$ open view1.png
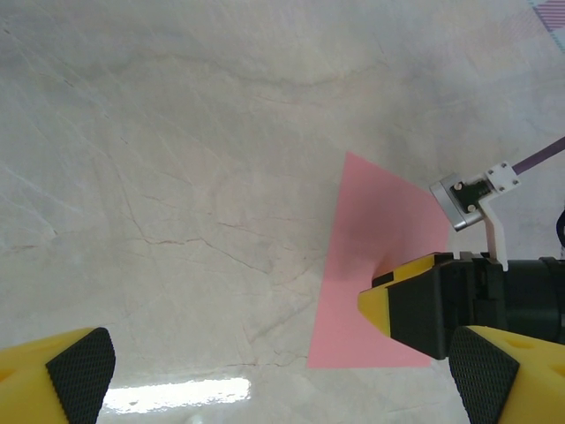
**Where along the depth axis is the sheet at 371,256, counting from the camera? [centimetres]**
Its depth is about 33.1 centimeters.

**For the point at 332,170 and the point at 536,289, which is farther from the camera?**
Looks like the point at 332,170.

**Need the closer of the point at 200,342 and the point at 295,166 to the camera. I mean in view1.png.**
The nearer one is the point at 200,342.

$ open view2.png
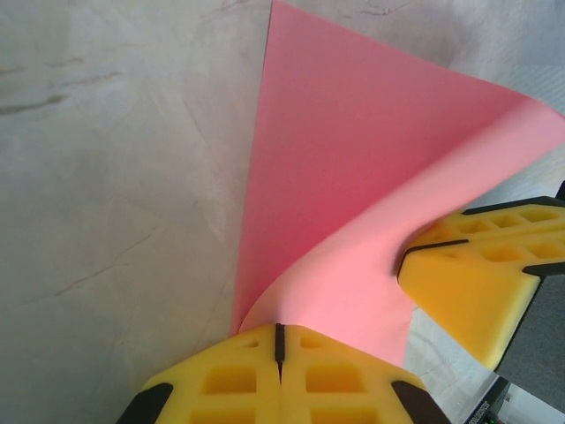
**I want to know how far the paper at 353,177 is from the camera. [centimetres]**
About 9.2 centimeters from the camera.

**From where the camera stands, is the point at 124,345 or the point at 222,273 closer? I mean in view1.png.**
It's the point at 124,345.

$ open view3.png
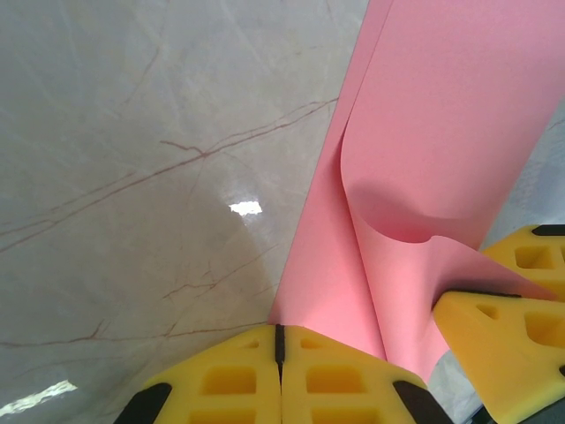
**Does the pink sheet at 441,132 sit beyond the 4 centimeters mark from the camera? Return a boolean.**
True

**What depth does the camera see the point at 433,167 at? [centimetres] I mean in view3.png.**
The camera is 9.9 centimeters from the point at 433,167.

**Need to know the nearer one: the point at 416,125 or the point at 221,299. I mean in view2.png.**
The point at 221,299 is nearer the lens.

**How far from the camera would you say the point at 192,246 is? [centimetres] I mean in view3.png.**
It's about 6.8 centimeters away.

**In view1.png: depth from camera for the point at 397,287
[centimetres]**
Approximately 24.0 centimeters.

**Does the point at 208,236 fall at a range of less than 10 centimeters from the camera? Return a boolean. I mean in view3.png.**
True

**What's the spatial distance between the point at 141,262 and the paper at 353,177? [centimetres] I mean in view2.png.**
I'd say 5.7 centimeters.

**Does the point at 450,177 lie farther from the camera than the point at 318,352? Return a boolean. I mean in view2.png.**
True

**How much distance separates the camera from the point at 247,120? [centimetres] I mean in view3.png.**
Estimated at 6.3 centimeters.

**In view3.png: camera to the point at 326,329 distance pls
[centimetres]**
The camera is 10.5 centimeters from the point at 326,329.

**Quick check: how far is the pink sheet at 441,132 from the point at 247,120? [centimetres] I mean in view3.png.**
roughly 6.0 centimeters

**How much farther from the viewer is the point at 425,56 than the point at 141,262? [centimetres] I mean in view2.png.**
3.6 centimeters behind.

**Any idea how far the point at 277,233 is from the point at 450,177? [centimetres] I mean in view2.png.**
Around 7.5 centimeters.

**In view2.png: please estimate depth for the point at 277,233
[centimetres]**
I'd estimate 8.1 centimeters.

